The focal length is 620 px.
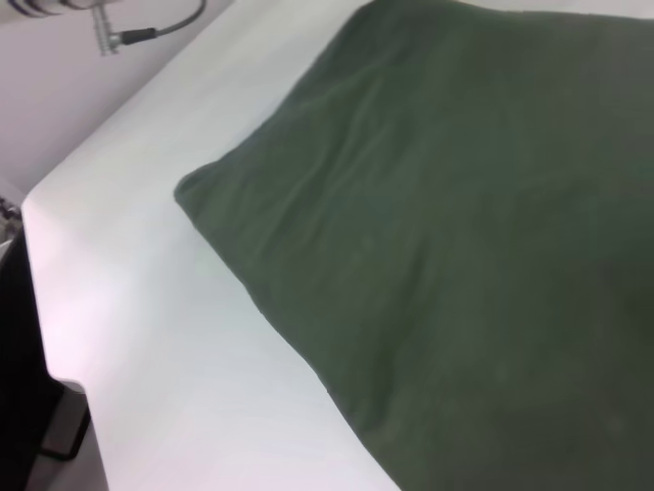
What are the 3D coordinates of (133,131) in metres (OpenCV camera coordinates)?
(-0.217, -0.128, 0.679)

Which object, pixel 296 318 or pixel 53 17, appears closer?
pixel 296 318

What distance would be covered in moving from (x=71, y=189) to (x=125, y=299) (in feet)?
0.887

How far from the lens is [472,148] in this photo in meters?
0.302

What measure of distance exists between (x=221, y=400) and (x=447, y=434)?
0.489 feet

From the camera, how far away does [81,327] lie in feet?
1.521

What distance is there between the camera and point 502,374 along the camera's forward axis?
0.219m

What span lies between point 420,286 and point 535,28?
16.7 cm

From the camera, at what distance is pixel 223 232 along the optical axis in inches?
15.70

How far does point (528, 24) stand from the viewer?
13.40 inches

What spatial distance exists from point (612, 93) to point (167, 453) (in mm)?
278

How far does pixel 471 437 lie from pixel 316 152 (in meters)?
0.223

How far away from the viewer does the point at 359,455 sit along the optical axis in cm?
25.7

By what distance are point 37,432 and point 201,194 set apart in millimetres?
456

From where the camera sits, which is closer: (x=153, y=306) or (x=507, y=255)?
(x=507, y=255)

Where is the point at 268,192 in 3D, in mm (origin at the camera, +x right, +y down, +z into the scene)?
(-41, -35, 392)

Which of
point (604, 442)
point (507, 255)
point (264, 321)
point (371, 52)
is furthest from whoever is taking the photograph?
point (371, 52)

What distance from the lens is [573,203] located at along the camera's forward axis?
24.5 centimetres

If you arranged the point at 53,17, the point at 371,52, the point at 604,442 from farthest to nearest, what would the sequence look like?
the point at 53,17 > the point at 371,52 > the point at 604,442

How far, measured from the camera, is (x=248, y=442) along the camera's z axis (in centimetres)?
29.9

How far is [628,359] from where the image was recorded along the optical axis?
0.647 feet

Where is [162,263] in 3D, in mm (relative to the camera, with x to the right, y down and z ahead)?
(-124, 11, 452)

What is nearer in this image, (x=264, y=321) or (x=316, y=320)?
(x=316, y=320)
